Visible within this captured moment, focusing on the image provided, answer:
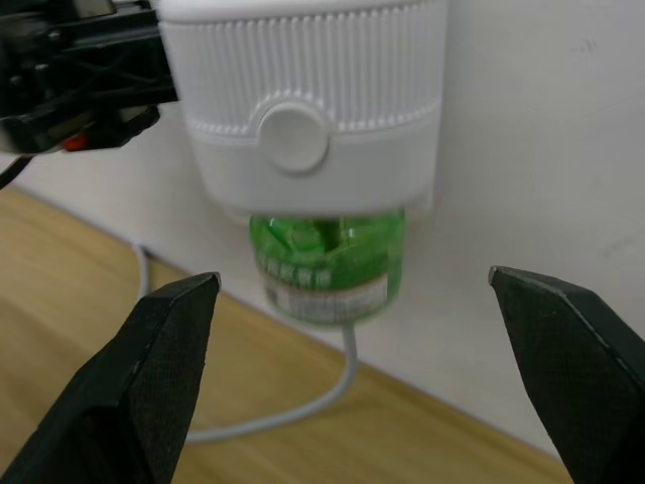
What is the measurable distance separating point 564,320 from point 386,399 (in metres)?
0.234

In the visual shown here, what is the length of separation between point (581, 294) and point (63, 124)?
14.2 centimetres

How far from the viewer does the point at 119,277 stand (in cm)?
36.1

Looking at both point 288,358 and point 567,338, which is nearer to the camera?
point 567,338

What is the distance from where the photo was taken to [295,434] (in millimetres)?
264

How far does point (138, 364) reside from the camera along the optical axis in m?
0.062

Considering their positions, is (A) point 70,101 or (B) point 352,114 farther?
(A) point 70,101

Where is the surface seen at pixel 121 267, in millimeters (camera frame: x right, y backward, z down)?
(-189, -371, 26)

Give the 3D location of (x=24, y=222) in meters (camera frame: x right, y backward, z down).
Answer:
(-0.316, -0.416, -0.019)

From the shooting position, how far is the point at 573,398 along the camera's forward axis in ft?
0.229

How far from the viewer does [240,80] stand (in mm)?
87

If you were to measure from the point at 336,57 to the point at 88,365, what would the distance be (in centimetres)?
7.4

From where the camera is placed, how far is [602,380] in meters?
0.063

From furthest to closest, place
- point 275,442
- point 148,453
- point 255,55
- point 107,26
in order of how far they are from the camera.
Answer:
point 275,442
point 107,26
point 255,55
point 148,453

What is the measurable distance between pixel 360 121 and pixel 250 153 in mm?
27

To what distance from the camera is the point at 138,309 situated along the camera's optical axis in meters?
0.076

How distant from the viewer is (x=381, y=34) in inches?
3.28

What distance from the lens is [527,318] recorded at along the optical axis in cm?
8.5

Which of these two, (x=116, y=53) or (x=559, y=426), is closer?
(x=559, y=426)

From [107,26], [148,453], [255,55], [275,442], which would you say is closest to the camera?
[148,453]

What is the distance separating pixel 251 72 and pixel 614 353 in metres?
0.086

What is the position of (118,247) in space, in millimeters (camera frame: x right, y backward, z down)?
(-202, -390, 7)

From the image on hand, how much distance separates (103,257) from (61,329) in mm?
81
